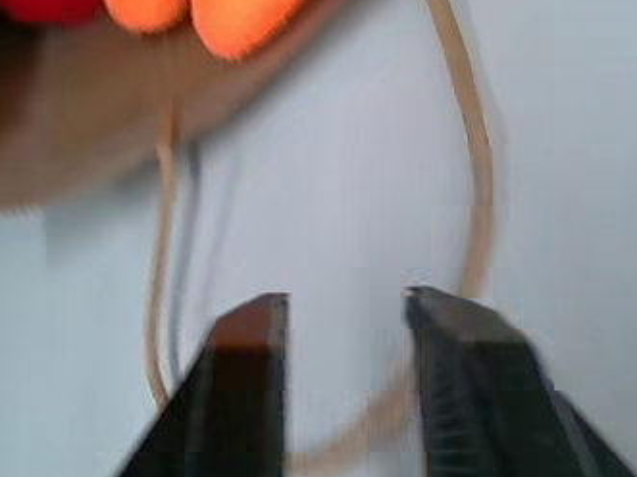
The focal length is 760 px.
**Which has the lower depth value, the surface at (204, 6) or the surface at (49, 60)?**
surface at (204, 6)

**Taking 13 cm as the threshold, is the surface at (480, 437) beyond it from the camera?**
No

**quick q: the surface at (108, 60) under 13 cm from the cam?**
No

